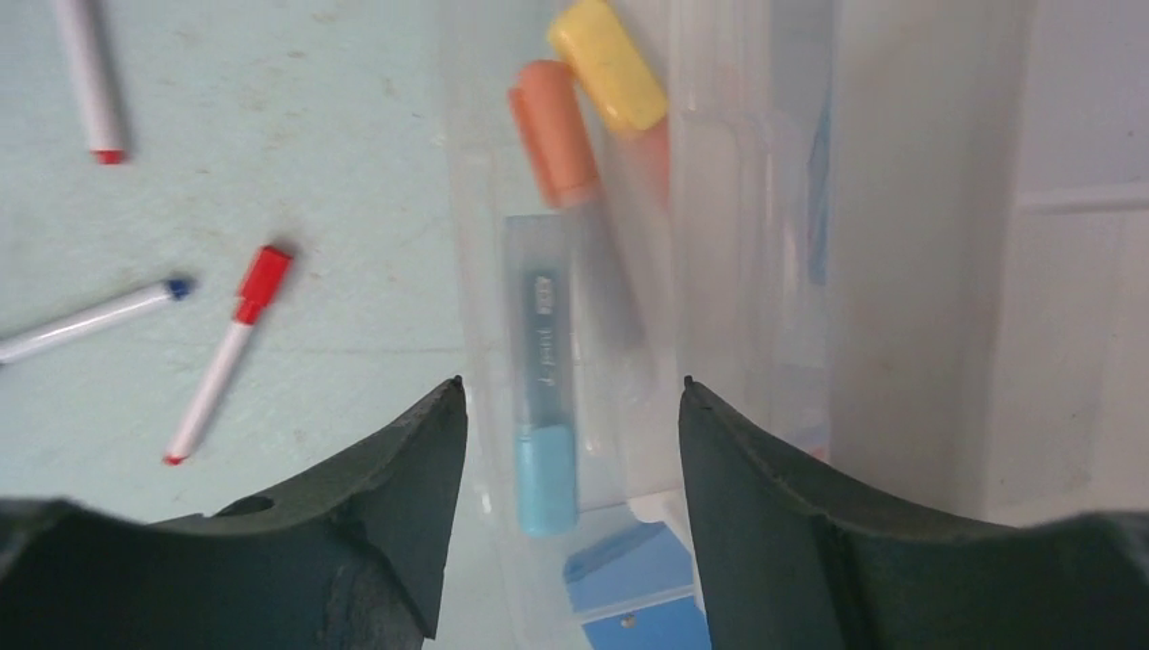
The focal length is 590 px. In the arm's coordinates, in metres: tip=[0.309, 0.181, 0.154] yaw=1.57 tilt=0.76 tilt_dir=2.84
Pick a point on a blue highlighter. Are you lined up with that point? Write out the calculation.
Blue highlighter: at (537, 263)
Going straight down, the gripper lands at: (530, 346)
Error right in the picture ~ 0.002 m
Error up in the picture ~ 0.029 m
Picture right, in the arm's axes = (cos(yaw), sin(yaw)) = (cos(1.57), sin(1.57)) = (0.001, 1.000)
Picture up, in the arm's axes = (-sin(yaw), cos(yaw)) = (-1.000, 0.001)
Move = error right * picture right + error up * picture up = 0.002 * (0.001, 1.000) + 0.029 * (-1.000, 0.001) = (-0.029, 0.002) m
New position = tip + move = (0.309, 0.181) + (-0.029, 0.002) = (0.280, 0.183) m
Distance to move = sqrt((-0.029)**2 + 0.002**2) = 0.029 m
Lined up (within 0.02 m)? 0.029 >= 0.02, so no
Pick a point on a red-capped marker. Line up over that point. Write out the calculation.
Red-capped marker: at (273, 260)
Going straight down, the gripper lands at: (530, 346)
Error right in the picture ~ -0.095 m
Error up in the picture ~ 0.026 m
Picture right, in the arm's axes = (cos(yaw), sin(yaw)) = (cos(1.57), sin(1.57)) = (0.001, 1.000)
Picture up, in the arm's axes = (-sin(yaw), cos(yaw)) = (-1.000, 0.001)
Move = error right * picture right + error up * picture up = -0.095 * (0.001, 1.000) + 0.026 * (-1.000, 0.001) = (-0.026, -0.095) m
New position = tip + move = (0.309, 0.181) + (-0.026, -0.095) = (0.283, 0.086) m
Distance to move = sqrt((-0.026)**2 + (-0.095)**2) = 0.098 m
Already lined up (within 0.02 m)? 0.098 >= 0.02, so no
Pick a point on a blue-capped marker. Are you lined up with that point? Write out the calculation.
Blue-capped marker: at (137, 304)
Going straight down, the gripper lands at: (530, 346)
Error right in the picture ~ -0.148 m
Error up in the picture ~ 0.009 m
Picture right, in the arm's axes = (cos(yaw), sin(yaw)) = (cos(1.57), sin(1.57)) = (0.001, 1.000)
Picture up, in the arm's axes = (-sin(yaw), cos(yaw)) = (-1.000, 0.001)
Move = error right * picture right + error up * picture up = -0.148 * (0.001, 1.000) + 0.009 * (-1.000, 0.001) = (-0.009, -0.148) m
New position = tip + move = (0.309, 0.181) + (-0.009, -0.148) = (0.300, 0.033) m
Distance to move = sqrt((-0.009)**2 + (-0.148)**2) = 0.148 m
Lined up (within 0.02 m)? 0.148 >= 0.02, so no
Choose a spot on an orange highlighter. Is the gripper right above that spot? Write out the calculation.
Orange highlighter: at (544, 104)
Going straight down, the gripper lands at: (530, 346)
Error right in the picture ~ 0.004 m
Error up in the picture ~ 0.079 m
Picture right, in the arm's axes = (cos(yaw), sin(yaw)) = (cos(1.57), sin(1.57)) = (0.001, 1.000)
Picture up, in the arm's axes = (-sin(yaw), cos(yaw)) = (-1.000, 0.001)
Move = error right * picture right + error up * picture up = 0.004 * (0.001, 1.000) + 0.079 * (-1.000, 0.001) = (-0.079, 0.004) m
New position = tip + move = (0.309, 0.181) + (-0.079, 0.004) = (0.230, 0.185) m
Distance to move = sqrt((-0.079)**2 + 0.004**2) = 0.079 m
Lined up (within 0.02 m)? 0.079 >= 0.02, so no
